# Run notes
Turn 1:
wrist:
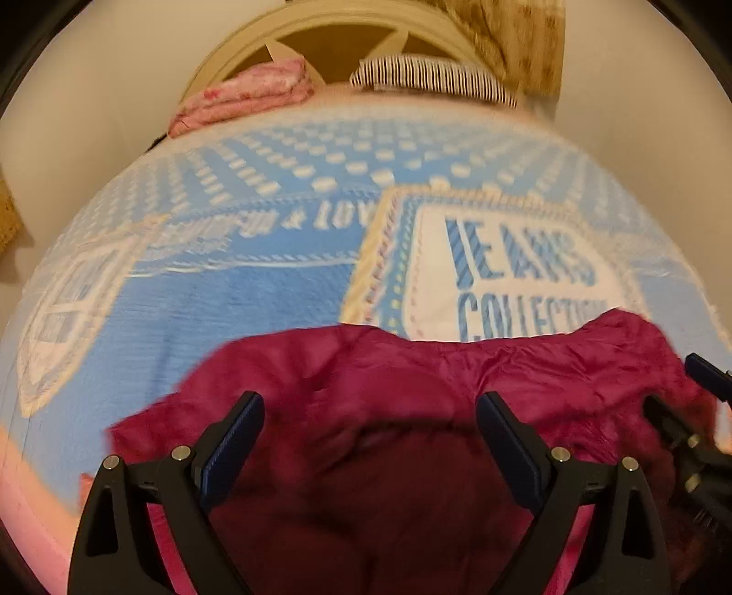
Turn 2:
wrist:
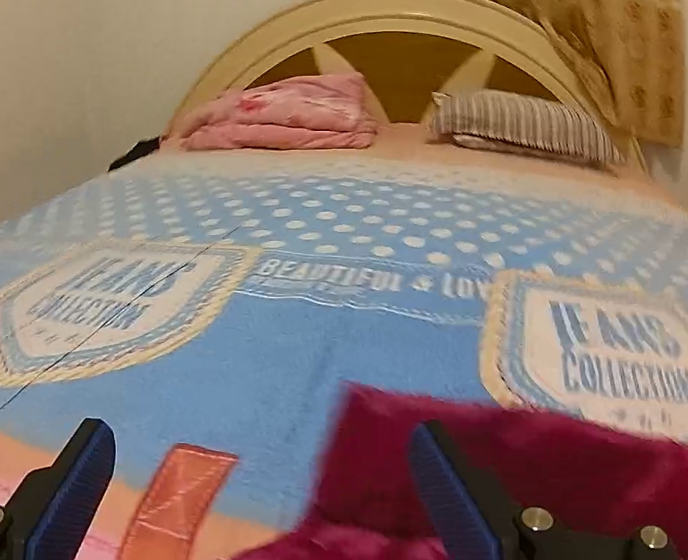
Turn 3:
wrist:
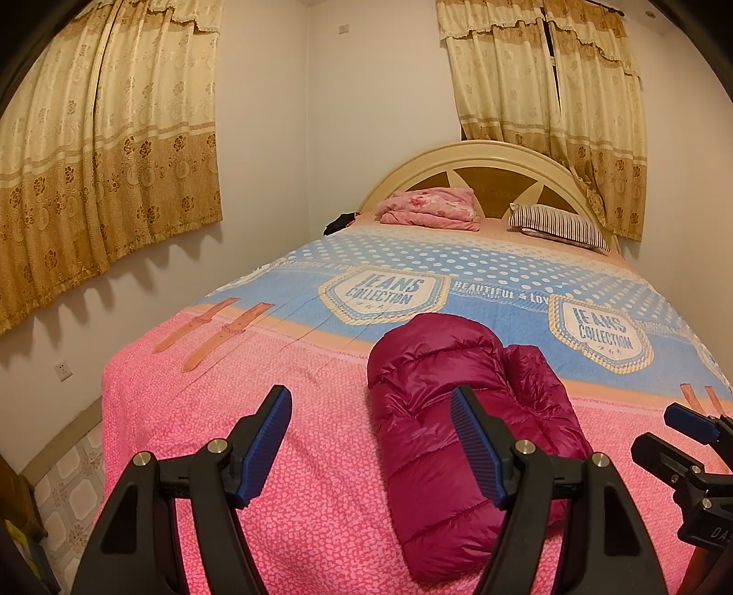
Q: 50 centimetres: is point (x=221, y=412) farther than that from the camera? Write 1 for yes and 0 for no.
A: 0
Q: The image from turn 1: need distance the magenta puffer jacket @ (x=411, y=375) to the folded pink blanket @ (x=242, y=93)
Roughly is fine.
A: about 108 centimetres
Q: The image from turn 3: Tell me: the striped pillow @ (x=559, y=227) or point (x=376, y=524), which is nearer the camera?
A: point (x=376, y=524)
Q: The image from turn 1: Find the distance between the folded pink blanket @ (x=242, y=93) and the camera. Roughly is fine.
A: about 69 centimetres
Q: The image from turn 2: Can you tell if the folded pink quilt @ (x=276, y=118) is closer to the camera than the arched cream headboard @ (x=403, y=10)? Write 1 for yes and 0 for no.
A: 1
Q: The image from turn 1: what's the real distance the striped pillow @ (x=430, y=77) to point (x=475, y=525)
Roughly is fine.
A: about 119 centimetres
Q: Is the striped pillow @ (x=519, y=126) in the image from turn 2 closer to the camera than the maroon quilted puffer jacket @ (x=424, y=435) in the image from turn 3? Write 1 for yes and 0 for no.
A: 0
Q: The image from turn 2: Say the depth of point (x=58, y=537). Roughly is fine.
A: about 6 centimetres
